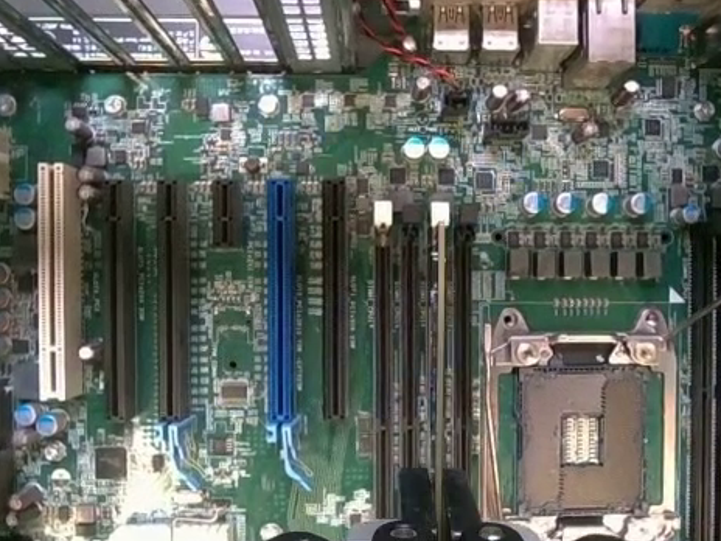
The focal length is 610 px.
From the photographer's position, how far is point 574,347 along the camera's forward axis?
0.233 metres

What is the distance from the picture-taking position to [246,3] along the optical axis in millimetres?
193

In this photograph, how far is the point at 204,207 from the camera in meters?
0.240

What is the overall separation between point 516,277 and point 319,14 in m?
0.116

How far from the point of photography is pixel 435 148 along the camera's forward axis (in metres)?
0.230

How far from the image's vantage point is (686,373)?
0.767ft

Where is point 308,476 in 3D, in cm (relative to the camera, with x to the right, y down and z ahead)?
(-2.0, 8.0, 23.5)

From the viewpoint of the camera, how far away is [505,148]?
0.781ft

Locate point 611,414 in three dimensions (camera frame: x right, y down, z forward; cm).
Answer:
(9.8, 5.6, 23.2)

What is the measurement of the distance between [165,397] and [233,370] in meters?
0.027

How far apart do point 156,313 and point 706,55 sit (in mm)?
233

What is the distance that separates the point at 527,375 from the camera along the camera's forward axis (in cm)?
23.2

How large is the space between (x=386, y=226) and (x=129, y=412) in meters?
0.119

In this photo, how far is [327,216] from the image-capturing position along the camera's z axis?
0.228 meters
